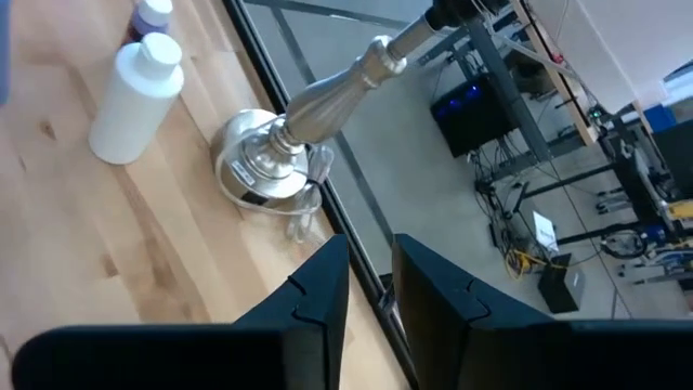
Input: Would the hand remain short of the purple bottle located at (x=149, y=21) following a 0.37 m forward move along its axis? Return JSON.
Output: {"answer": false}
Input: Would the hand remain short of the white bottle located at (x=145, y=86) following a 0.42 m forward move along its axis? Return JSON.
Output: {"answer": false}
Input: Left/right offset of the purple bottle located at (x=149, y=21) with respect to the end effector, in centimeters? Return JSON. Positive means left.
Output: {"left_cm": 20.6}
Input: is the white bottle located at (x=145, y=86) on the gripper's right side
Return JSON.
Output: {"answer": false}
